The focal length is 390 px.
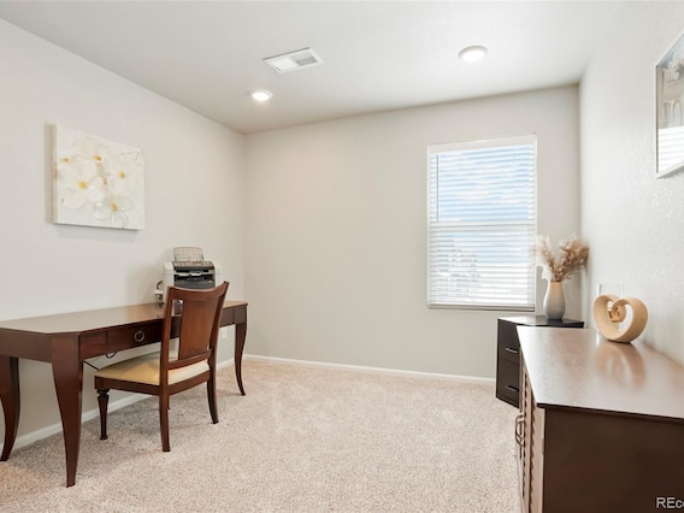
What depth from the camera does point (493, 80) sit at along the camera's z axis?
2.98m

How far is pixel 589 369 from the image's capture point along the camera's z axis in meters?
1.22

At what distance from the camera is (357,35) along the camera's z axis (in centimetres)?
238

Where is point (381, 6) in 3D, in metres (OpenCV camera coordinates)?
(0.21, -1.34, 2.10)

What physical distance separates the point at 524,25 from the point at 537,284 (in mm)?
1904

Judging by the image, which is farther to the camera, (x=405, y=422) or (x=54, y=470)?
(x=405, y=422)

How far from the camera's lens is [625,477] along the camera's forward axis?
0.87 metres

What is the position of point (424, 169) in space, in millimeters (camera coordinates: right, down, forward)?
(747, -788, 3524)

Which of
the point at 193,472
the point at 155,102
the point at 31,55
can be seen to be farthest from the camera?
the point at 155,102

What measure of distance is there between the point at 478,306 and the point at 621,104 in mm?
1884

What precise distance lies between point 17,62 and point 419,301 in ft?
10.7

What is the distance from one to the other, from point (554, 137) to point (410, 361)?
2255 mm

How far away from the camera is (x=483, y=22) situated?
7.33ft

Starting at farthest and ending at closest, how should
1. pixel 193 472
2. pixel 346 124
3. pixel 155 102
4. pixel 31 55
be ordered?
pixel 346 124 > pixel 155 102 > pixel 31 55 > pixel 193 472

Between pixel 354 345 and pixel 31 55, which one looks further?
pixel 354 345

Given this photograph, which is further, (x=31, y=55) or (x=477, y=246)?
(x=477, y=246)

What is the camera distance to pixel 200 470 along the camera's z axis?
2.05 meters

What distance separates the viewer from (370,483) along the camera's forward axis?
1.91 meters

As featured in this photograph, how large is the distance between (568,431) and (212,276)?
2.87 m

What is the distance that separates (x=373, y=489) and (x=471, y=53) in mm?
2628

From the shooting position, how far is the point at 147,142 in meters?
3.17

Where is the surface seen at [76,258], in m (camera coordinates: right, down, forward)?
(-1.76, 0.01, 2.64)

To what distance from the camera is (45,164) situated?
2.46 metres
